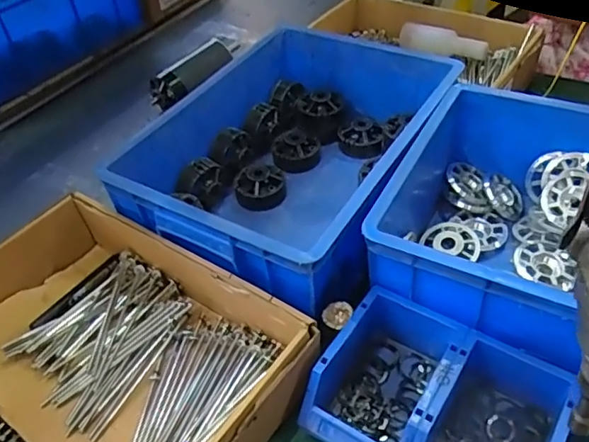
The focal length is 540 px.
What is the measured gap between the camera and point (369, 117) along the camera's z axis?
2.686ft

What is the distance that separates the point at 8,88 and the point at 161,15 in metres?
0.395

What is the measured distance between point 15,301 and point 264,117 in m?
0.417

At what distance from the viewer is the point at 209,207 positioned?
2.464 ft

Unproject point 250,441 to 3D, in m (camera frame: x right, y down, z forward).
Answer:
(-0.040, 0.201, 0.492)

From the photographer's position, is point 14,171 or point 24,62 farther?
point 24,62

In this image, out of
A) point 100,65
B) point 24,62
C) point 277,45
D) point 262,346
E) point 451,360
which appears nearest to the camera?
point 451,360

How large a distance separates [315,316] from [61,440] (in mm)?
266

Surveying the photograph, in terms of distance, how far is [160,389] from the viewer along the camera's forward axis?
0.541 m

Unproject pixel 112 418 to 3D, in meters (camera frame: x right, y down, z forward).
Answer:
(-0.175, 0.190, 0.520)

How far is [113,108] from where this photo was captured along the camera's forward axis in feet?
3.555

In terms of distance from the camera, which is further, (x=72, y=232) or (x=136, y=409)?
(x=72, y=232)

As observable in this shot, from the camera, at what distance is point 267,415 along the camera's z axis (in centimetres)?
49.3

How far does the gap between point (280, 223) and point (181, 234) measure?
19.2cm

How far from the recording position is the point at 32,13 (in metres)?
1.025

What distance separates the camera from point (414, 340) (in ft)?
1.971

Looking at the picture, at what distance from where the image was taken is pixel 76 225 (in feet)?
2.250

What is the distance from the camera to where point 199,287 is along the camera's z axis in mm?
618

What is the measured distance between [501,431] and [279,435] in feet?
0.700

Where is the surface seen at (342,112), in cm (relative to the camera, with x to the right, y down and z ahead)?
(7.5, -16.7, 83.0)

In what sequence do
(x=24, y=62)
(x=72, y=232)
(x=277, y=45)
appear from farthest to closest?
(x=24, y=62), (x=277, y=45), (x=72, y=232)

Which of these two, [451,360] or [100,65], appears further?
[100,65]

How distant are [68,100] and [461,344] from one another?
3.002 feet
